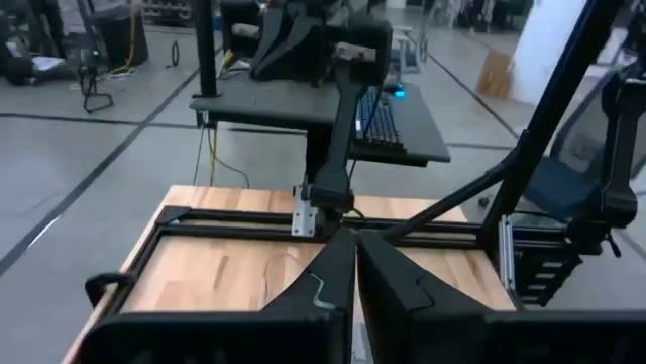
Input: How far is pixel (x=39, y=326) from me, looking through this camera?
Output: 1.37 meters
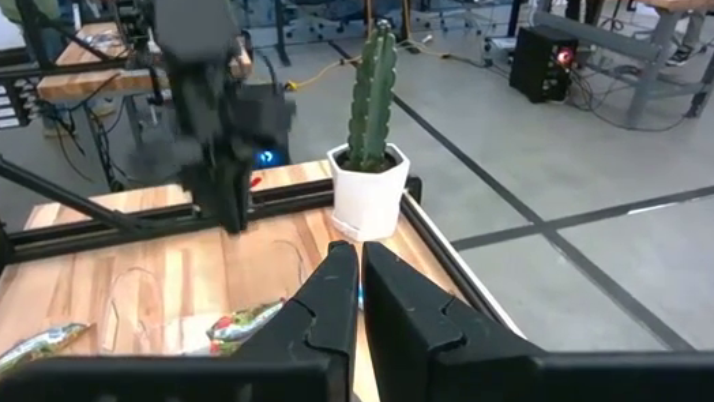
Input: How far is pixel (x=259, y=195) from me, looking through this camera?
Output: 0.89 meters
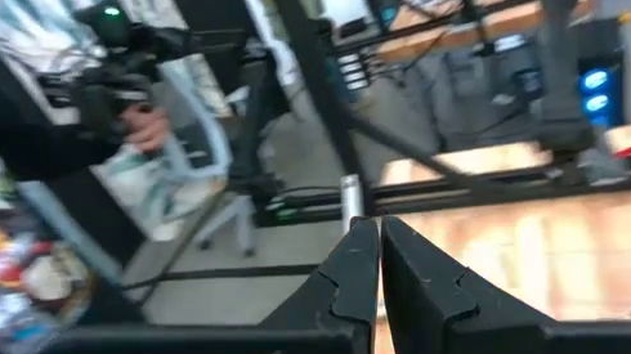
Input: How far is pixel (x=67, y=40) from me, looking through this camera?
Output: 2.41 meters
